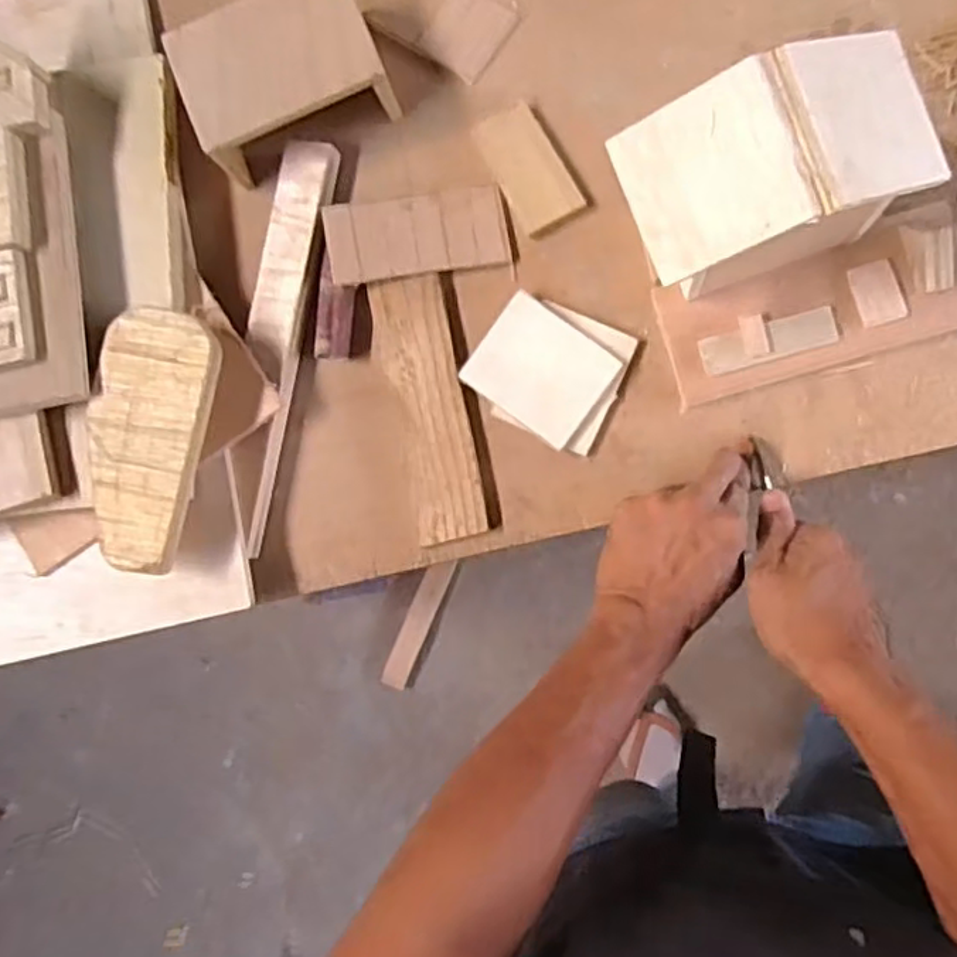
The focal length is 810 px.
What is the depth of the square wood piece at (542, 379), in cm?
55.6
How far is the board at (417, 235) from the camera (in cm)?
56.9
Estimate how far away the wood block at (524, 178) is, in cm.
56.9
